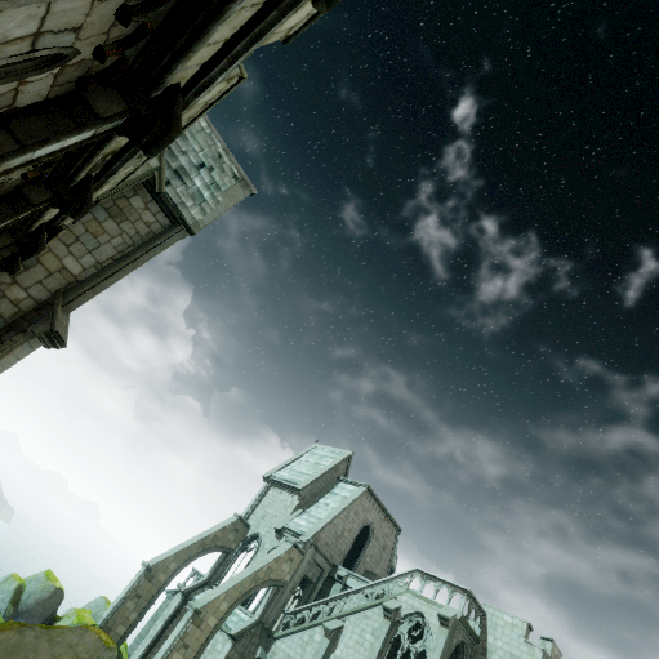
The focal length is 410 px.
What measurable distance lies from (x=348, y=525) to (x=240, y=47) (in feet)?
112

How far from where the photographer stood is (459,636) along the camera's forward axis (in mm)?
22111

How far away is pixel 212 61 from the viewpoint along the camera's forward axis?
4.13m

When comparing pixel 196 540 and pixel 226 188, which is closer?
pixel 226 188

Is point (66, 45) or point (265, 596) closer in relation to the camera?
point (66, 45)

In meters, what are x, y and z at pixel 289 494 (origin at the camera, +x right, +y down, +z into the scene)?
(-3.13, 13.56, 35.31)

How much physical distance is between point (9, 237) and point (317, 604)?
2677 cm

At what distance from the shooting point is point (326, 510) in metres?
33.1

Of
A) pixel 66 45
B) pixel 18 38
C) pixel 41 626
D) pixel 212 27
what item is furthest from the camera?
pixel 41 626

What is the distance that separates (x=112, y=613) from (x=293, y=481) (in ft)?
45.6

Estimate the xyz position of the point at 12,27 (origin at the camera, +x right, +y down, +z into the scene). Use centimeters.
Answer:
(-181, -174, 244)

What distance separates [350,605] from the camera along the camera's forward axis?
28.5 metres

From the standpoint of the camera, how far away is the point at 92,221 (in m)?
13.8

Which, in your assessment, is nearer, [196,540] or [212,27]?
[212,27]

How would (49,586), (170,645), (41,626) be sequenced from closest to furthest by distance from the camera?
(41,626)
(170,645)
(49,586)

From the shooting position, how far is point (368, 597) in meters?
28.1

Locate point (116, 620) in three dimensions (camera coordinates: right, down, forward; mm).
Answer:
(-13263, 18307, 28266)

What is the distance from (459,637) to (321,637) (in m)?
8.11

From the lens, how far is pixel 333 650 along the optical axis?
24.3 meters

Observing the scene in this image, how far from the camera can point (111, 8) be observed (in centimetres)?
278

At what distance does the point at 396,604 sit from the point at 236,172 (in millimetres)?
24572

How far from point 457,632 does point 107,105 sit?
26.9 meters

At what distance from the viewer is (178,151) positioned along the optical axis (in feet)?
54.2
